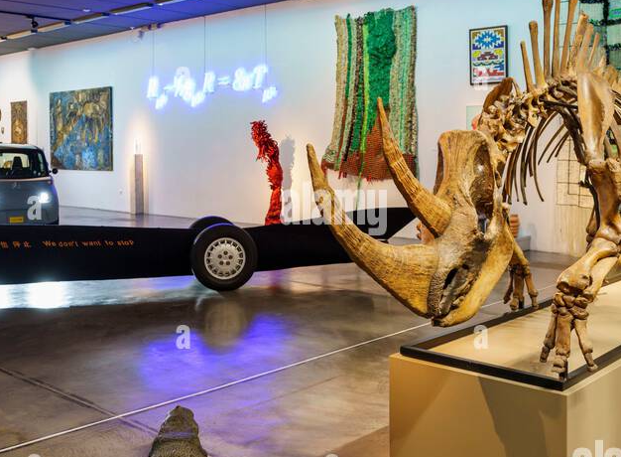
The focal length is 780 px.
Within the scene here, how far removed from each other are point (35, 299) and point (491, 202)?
19.5 ft

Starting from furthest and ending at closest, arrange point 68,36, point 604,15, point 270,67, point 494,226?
point 68,36 > point 270,67 > point 604,15 > point 494,226

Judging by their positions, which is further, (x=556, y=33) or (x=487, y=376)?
(x=556, y=33)

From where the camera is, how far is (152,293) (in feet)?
26.0

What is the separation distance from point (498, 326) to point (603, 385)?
0.85m

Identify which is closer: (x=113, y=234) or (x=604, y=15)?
(x=113, y=234)

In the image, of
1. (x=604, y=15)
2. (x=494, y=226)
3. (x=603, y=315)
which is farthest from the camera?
(x=604, y=15)

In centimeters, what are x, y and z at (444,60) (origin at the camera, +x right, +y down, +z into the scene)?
(190, -236, 1094)

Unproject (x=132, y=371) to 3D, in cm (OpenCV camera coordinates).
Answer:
(-115, 93, 503)

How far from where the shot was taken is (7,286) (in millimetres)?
8515

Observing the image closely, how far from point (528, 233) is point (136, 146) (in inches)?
349

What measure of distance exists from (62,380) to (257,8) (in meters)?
9.90

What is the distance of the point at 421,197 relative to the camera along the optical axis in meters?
2.64

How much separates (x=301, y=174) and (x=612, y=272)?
7.30m

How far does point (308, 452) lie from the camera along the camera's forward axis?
11.9ft

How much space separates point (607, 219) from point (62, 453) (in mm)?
2755

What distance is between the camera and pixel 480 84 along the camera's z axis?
10.5 metres

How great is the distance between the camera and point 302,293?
7769mm

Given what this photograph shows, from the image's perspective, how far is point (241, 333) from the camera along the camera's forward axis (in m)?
6.04

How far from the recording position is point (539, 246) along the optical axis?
33.7 feet

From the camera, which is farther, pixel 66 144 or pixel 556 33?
pixel 66 144

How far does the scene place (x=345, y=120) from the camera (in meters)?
12.0

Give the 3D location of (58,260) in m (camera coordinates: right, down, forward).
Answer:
(-2.28, 0.30, 7.09)
